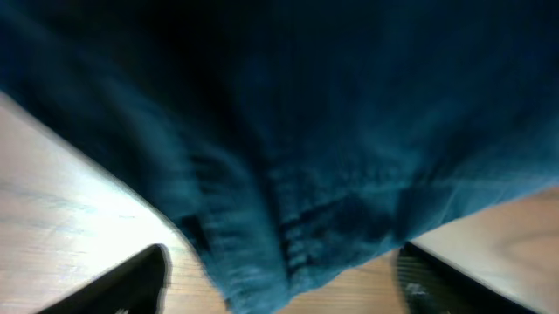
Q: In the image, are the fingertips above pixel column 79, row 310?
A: Yes
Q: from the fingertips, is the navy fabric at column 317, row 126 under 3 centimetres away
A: No
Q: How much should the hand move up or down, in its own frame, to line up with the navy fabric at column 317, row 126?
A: 3.9 centimetres up
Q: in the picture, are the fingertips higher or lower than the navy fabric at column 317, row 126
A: Lower
